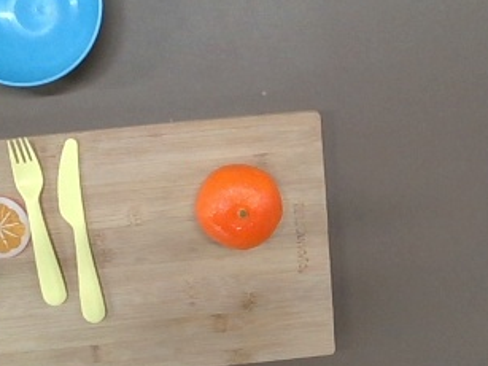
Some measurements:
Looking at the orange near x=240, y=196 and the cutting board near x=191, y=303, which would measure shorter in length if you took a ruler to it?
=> the orange
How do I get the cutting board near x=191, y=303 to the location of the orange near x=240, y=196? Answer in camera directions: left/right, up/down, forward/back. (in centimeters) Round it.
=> right 5cm, up 10cm, back 7cm
